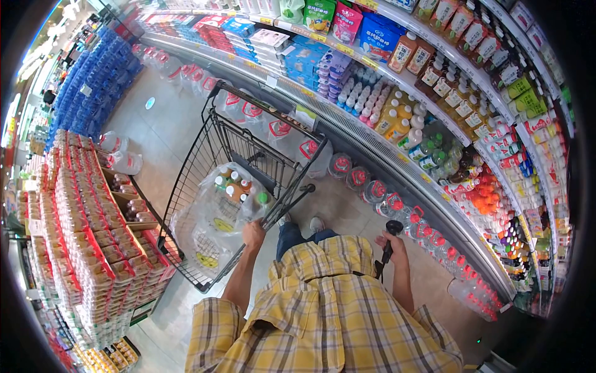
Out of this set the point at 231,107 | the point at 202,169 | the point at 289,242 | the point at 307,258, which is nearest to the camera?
the point at 307,258

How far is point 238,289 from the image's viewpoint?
43.0 cm

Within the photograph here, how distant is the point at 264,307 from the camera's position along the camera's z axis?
0.290 m

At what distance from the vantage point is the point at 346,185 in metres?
1.325

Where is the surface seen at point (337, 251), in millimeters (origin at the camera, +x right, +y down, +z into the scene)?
(137, 212, 538)

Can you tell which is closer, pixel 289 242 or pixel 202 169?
pixel 289 242

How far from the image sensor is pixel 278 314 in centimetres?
25.7

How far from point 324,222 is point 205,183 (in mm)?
880

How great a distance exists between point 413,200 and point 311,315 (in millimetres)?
1132

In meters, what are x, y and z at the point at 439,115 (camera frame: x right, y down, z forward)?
(0.687, -0.307, 0.649)

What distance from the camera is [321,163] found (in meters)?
1.261

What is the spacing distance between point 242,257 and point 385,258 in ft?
1.513

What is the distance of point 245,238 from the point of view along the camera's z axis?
0.638 m

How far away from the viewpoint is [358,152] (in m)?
1.160

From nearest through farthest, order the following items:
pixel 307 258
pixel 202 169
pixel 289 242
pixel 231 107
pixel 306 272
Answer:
pixel 306 272 < pixel 307 258 < pixel 289 242 < pixel 202 169 < pixel 231 107

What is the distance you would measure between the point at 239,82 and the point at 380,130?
3.441 feet

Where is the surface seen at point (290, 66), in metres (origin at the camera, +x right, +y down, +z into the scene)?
(-0.005, -0.684, 0.992)

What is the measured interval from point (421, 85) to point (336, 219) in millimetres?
1067

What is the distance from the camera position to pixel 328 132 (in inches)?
46.89

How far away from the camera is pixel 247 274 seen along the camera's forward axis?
49.5 cm

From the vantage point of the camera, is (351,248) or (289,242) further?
(289,242)

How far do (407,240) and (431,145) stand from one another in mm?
815

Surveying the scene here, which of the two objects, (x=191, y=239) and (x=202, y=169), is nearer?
(x=202, y=169)
